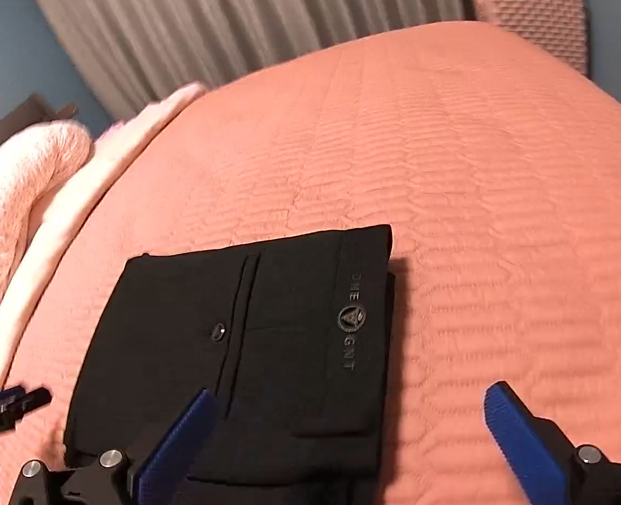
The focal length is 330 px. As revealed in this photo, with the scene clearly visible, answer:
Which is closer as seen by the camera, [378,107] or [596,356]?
[596,356]

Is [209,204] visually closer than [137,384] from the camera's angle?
No

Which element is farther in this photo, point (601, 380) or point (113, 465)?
point (601, 380)

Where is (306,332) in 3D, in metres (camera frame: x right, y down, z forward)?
(-0.004, 0.057, 0.229)

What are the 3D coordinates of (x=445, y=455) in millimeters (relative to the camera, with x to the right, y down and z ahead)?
(83, 127, 163)

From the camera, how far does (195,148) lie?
690 millimetres

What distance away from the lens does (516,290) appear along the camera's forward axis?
0.22 metres

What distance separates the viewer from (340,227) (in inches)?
12.96

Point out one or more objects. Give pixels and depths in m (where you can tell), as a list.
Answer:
- salmon-orange quilted bed cover (540, 208): 0.257 m
- pink pillows (10, 208)

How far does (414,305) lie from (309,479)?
150 millimetres

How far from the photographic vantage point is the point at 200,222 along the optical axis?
448 mm

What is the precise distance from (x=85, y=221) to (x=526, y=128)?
100.3 centimetres

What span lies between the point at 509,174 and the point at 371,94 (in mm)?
336

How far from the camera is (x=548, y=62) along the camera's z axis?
0.46m

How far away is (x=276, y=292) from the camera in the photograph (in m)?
0.26

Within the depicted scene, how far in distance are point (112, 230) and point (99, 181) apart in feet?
1.16

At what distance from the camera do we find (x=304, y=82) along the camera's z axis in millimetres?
735

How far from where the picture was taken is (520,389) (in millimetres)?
169
